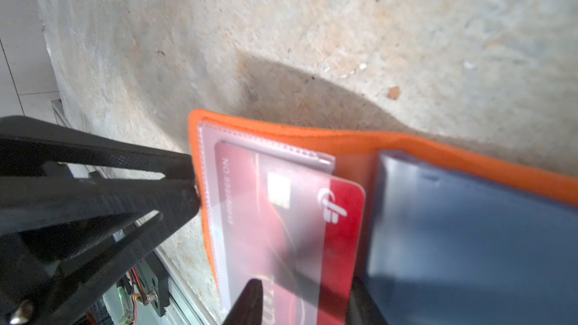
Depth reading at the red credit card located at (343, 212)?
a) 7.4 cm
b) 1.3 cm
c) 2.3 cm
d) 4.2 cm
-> a
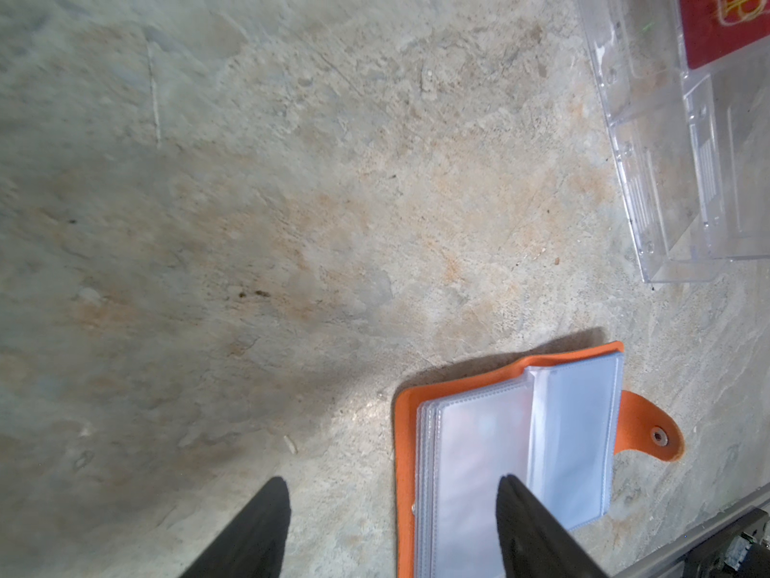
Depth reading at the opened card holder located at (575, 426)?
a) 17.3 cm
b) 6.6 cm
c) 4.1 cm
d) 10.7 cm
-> a
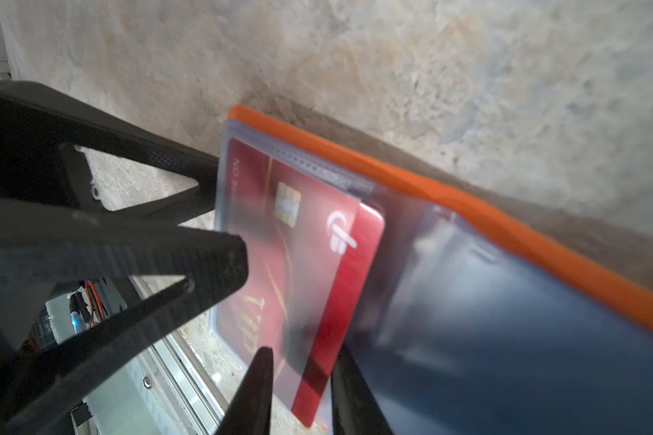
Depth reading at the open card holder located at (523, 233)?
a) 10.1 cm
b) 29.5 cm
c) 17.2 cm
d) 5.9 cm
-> d
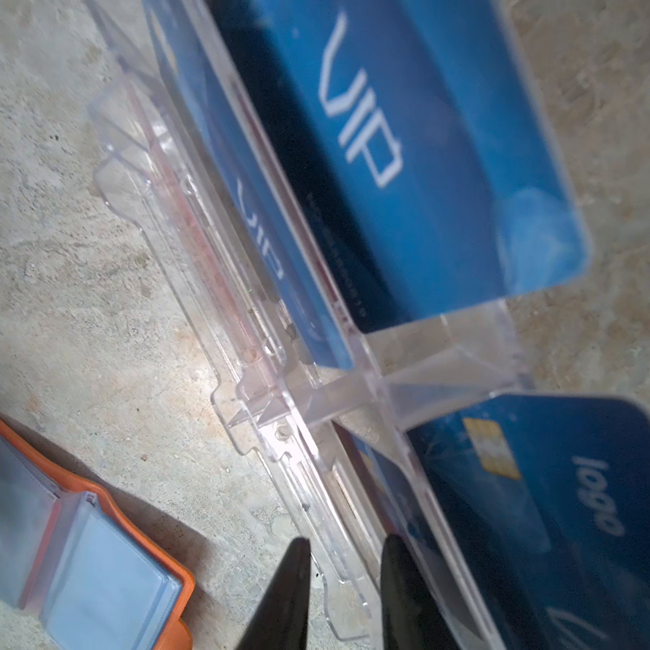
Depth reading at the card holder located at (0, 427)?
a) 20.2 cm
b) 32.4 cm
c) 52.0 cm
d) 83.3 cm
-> a
